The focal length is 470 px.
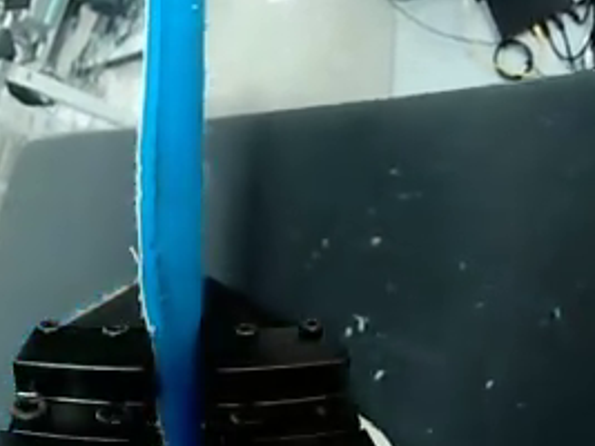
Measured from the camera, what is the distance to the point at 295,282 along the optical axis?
235 mm

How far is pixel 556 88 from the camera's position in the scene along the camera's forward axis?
16.7 cm

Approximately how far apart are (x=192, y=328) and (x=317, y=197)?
0.154 metres

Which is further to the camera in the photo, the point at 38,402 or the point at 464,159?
the point at 464,159

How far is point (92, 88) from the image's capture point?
2089 mm

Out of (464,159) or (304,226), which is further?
(304,226)

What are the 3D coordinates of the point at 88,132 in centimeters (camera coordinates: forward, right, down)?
(42.7, -20.6, -8.6)

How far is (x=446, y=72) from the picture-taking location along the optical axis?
893 mm

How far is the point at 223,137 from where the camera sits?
292 millimetres

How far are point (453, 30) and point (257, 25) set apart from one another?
742mm

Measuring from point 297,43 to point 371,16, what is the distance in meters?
0.254

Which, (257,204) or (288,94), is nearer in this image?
(257,204)

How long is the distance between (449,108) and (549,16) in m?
0.744

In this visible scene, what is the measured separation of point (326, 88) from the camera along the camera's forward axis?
3.888 ft

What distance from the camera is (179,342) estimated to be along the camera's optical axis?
0.292ft

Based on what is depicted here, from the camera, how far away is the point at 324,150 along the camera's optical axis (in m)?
0.240

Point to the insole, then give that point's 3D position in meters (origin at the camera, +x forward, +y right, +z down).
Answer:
[170, 128], at (0.077, -0.022, -0.016)

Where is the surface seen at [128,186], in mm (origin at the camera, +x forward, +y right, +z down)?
(353, -132, -27)
